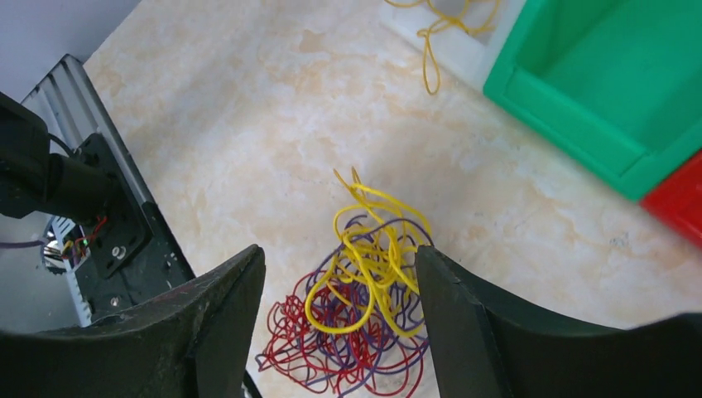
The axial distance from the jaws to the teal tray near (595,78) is 0.155 metres.
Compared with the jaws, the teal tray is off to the right.
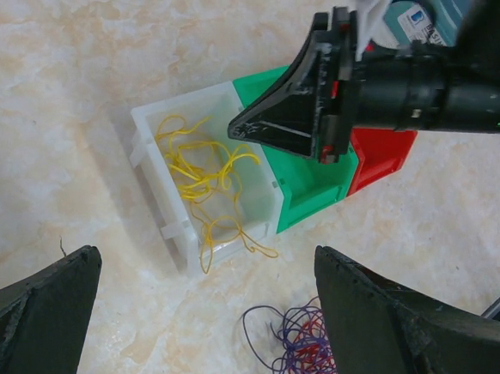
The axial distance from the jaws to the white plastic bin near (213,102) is 0.272 metres.
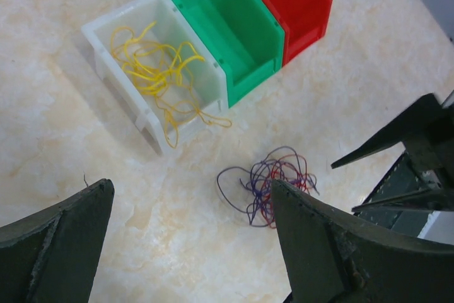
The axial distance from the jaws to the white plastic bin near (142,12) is 0.284 metres.
